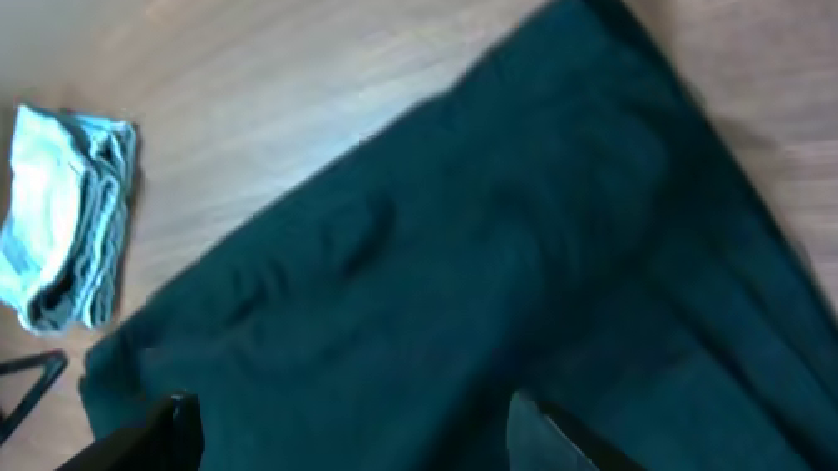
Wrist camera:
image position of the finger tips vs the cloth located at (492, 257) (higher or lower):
Lower.
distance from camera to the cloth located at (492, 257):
24.4 cm.
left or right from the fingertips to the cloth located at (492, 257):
Right.
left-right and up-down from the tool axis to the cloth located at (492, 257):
Right by 6.2 cm, down by 4.6 cm.
